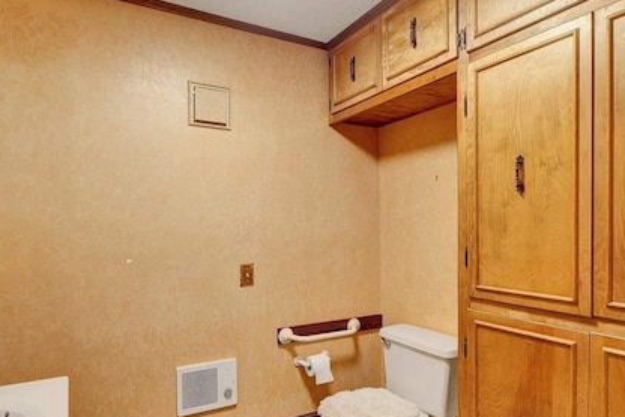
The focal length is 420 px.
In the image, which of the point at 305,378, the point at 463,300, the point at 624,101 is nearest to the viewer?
the point at 624,101

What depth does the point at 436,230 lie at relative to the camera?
2252mm

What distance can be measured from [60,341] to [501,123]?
1.99m

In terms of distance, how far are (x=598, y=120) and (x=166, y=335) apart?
191 centimetres

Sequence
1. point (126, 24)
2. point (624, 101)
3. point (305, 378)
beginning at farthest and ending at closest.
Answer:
point (305, 378)
point (126, 24)
point (624, 101)

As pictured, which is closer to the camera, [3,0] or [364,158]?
[3,0]

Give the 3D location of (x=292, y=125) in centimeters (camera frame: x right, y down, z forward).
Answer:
(-12, -47, 240)

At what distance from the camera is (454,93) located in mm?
2013

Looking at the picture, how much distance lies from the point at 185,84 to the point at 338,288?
1410 millimetres

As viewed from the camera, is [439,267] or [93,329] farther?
[439,267]

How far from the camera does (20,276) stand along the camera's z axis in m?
1.69

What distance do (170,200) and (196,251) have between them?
28 cm

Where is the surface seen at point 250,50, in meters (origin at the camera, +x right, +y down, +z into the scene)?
(-0.34, -0.84, 2.29)

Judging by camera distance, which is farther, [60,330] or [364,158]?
[364,158]

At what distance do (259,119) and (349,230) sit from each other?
0.84 m

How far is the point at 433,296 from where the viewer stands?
2.25 m

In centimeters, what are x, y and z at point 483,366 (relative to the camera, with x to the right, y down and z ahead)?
(64, 60, 156)

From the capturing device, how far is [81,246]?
1815 mm

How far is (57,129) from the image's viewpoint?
1.79 meters

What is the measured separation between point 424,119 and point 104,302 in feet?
6.16

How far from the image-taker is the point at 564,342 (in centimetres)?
133

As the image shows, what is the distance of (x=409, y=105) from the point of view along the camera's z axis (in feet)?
7.24

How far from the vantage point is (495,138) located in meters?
1.55
